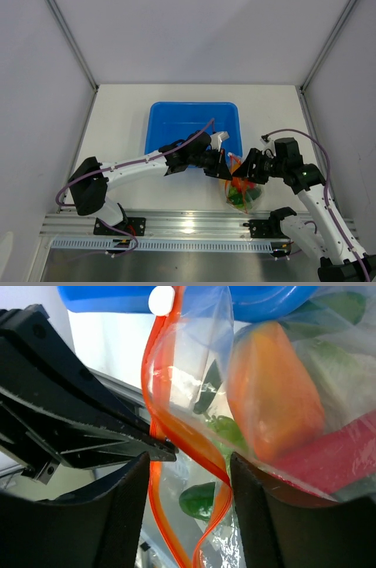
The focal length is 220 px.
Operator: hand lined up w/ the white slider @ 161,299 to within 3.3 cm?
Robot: No
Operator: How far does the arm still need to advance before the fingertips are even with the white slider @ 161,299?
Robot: Approx. 5.7 cm.
